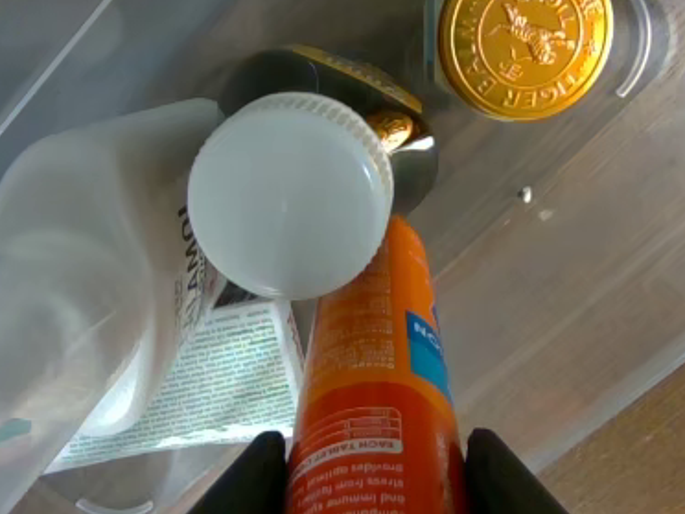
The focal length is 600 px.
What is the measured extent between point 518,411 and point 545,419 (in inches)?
0.45

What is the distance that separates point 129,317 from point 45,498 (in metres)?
0.194

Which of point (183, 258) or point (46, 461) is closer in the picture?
point (46, 461)

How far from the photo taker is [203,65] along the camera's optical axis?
194mm

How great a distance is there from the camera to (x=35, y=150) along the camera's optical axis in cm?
11.0

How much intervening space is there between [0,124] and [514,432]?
0.215 meters

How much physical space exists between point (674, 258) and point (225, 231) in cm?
17.6

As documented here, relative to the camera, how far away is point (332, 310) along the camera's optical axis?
0.112m

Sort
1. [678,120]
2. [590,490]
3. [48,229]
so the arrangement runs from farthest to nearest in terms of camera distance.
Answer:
[590,490] > [678,120] > [48,229]

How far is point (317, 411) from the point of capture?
0.292 ft

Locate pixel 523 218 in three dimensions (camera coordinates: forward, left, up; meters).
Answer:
(0.203, -0.063, 0.013)

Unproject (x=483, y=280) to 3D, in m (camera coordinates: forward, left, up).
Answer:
(0.211, -0.051, -0.009)

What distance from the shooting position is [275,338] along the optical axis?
191mm

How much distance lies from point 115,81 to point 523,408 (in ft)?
0.610

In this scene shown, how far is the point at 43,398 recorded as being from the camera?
92 mm

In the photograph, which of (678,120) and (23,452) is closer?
(23,452)

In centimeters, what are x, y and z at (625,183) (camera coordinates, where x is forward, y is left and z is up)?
(19.6, -9.6, 2.5)

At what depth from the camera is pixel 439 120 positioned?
0.636 feet

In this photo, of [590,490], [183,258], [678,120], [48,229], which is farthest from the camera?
[590,490]

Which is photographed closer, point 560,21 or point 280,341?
point 560,21

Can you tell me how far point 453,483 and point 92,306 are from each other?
0.064 metres

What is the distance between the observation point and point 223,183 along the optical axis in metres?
0.088

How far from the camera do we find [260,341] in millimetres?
190
